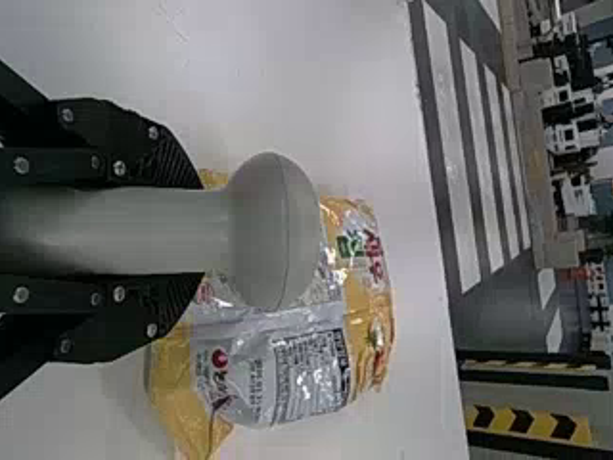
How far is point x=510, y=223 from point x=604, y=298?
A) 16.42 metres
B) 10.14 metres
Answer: B)
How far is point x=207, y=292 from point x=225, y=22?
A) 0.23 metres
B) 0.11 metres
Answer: A)
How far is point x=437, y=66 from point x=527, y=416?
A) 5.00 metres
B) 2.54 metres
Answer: B)
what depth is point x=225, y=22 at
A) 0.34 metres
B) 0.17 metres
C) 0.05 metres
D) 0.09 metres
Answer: A)
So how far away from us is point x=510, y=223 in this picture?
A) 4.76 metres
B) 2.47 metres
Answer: A)
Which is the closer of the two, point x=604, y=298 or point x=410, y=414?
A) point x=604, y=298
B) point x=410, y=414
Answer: B)
